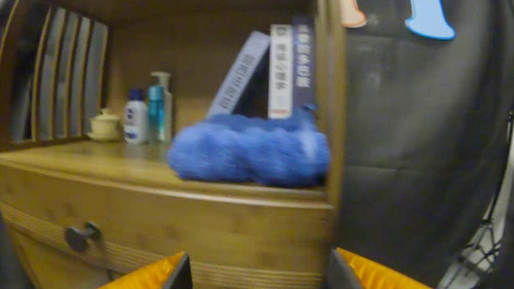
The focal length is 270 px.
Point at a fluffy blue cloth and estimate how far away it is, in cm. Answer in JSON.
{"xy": [234, 148], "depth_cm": 26.3}
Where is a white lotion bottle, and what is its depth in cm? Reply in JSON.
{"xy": [160, 75], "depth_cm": 59.2}
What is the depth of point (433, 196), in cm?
65.5
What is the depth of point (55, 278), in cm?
32.9
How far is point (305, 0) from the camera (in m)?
0.51
